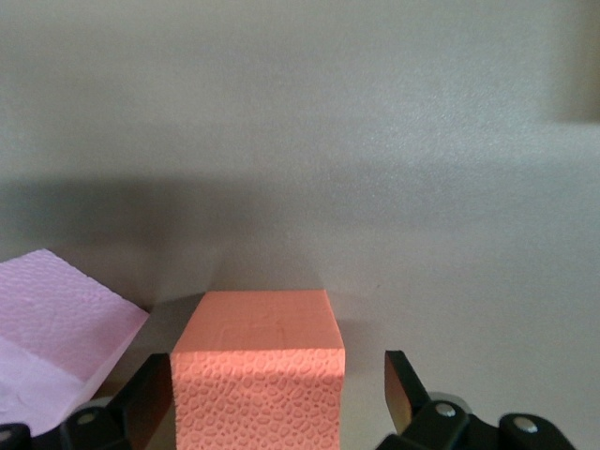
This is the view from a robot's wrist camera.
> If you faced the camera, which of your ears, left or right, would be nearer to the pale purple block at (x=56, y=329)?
right
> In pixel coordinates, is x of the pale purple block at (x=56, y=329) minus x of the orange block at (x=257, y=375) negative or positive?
negative
